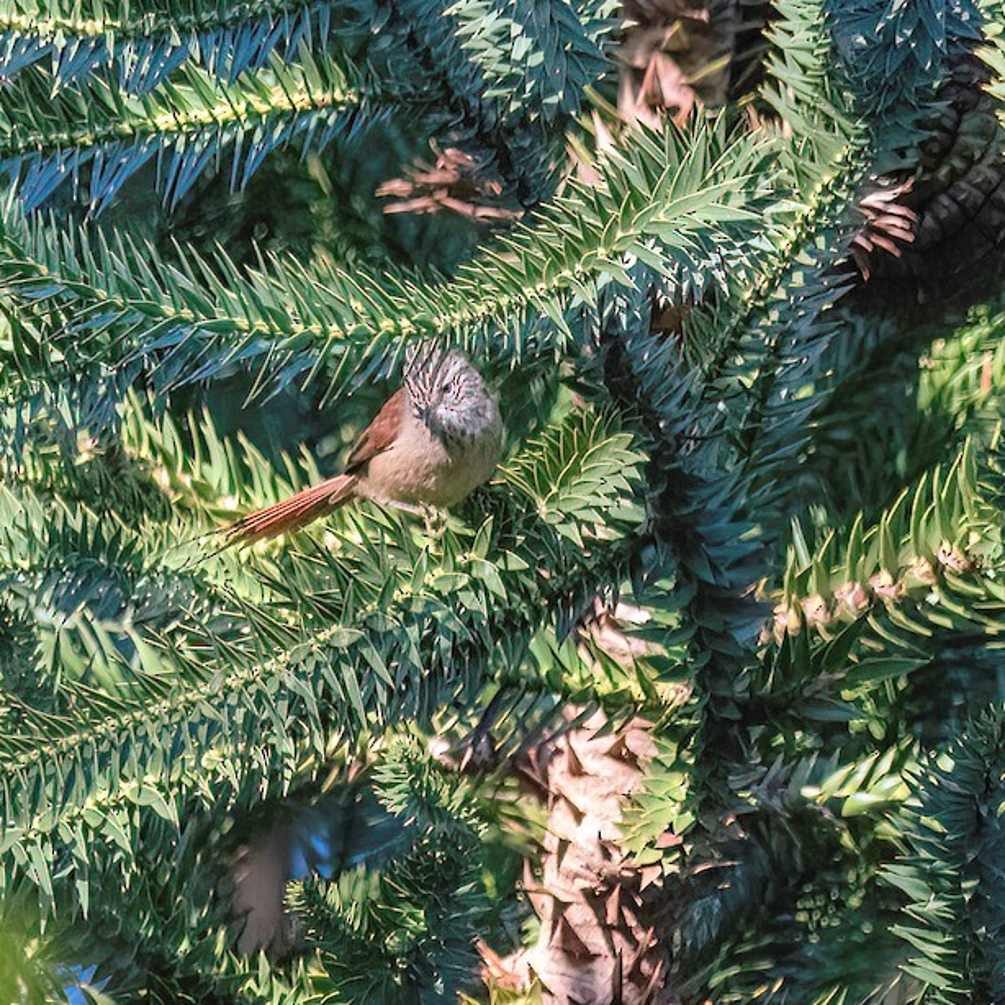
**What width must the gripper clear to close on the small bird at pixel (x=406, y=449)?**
5.4 centimeters.

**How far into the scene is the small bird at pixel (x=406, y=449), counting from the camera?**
86.0 centimeters.

